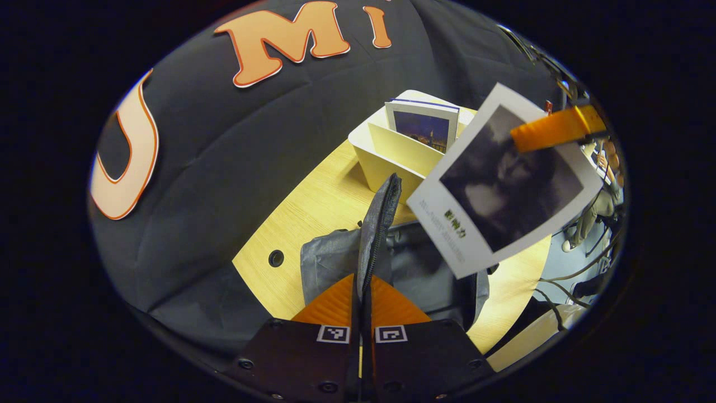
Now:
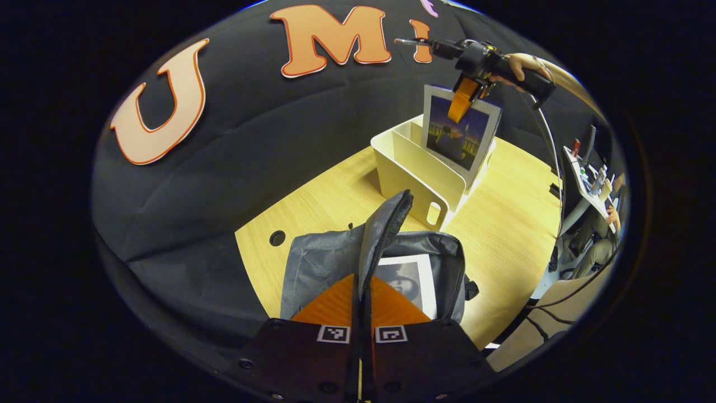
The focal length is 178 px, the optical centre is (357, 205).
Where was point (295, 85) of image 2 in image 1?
[252, 94]
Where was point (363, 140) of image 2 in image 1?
[337, 136]
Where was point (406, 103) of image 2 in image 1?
[374, 91]
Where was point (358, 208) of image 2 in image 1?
[350, 209]
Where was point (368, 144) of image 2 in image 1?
[344, 140]
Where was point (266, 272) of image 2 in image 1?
[275, 294]
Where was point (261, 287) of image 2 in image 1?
[276, 310]
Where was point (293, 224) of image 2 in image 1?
[287, 240]
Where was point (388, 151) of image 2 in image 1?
[367, 144]
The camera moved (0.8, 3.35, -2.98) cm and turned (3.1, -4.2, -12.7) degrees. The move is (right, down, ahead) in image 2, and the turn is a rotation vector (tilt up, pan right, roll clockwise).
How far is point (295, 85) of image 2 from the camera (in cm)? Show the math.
In image 1: (252, 94)
Lens distortion: too large to triangulate
Estimated depth: about 33.2 cm
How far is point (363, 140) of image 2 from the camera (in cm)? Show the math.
In image 1: (337, 136)
Lens distortion: too large to triangulate
Estimated depth: about 64.5 cm
